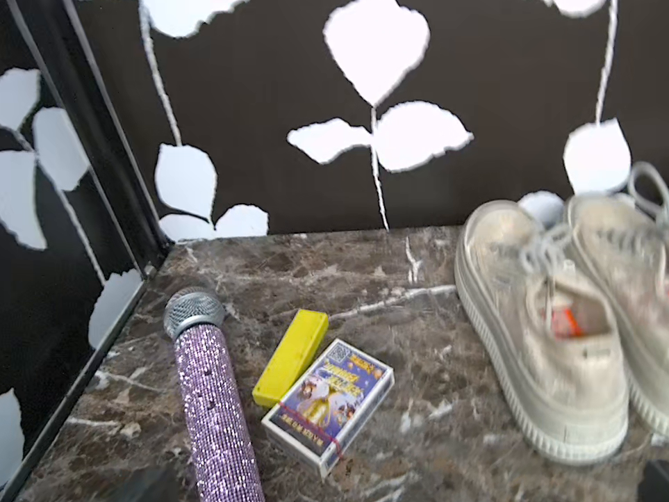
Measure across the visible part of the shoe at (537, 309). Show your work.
Real span ≈ 23.8 cm
Edges: (488, 203), (605, 457)
Span in the image = √((605 - 488)² + (457 - 203)²) = 280 px
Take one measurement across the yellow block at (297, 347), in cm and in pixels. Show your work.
Real span ≈ 9.1 cm
Edges: (264, 406), (318, 312)
Span in the image = √((318 - 264)² + (406 - 312)²) = 108 px
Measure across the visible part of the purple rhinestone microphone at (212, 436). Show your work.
Real span ≈ 3.6 cm
Edges: (192, 441), (246, 430)
Span in the image = √((246 - 192)² + (441 - 430)²) = 55 px
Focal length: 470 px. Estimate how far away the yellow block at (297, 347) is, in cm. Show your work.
Depth = focal length · real span / span in the image = 470 · 9.1 / 108 = 39.6 cm
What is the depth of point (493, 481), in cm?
32.1
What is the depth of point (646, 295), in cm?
35.5
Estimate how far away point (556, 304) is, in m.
0.345
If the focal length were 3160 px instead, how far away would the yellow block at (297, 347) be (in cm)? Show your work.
Depth = focal length · real span / span in the image = 3160 · 9.1 / 108 = 266.3 cm
